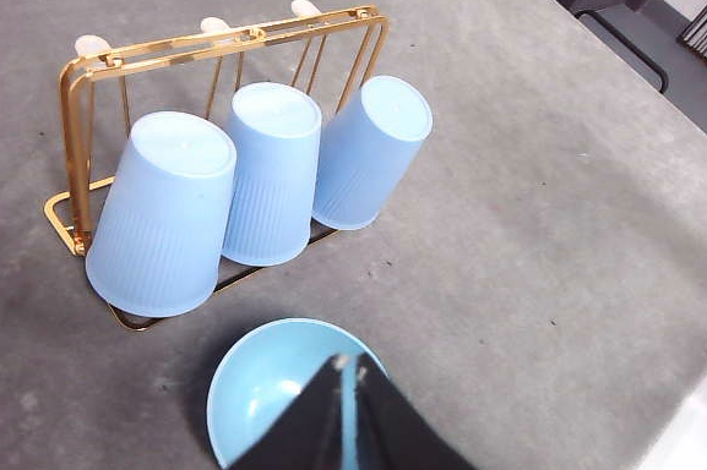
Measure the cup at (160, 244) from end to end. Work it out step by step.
Actual span ≈ 12.6 cm
Opposite edges: (137, 314), (202, 118)
Span in the image = √((202 − 137)² + (314 − 118)²) = 206 px
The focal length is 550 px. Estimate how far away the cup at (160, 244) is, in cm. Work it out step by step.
Depth = focal length × actual span ÷ span in the image = 550 × 12.6 ÷ 206 = 33.6 cm
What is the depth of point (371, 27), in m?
0.416
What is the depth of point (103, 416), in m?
0.350
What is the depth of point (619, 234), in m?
0.630
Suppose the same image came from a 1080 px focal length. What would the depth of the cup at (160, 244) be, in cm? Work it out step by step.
Depth = focal length × actual span ÷ span in the image = 1080 × 12.6 ÷ 206 = 66.1 cm
